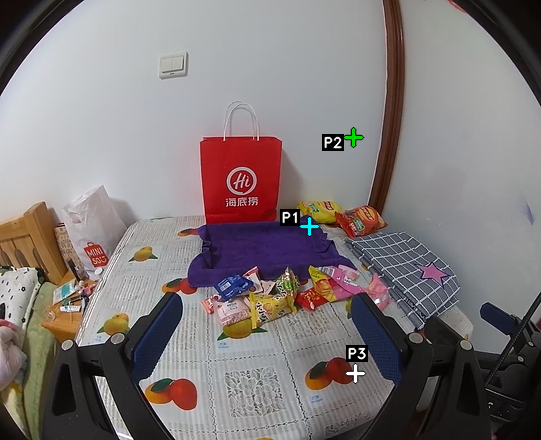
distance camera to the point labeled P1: 63 cm.
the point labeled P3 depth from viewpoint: 26 cm.
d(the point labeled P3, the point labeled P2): 75 cm.
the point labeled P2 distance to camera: 69 cm.
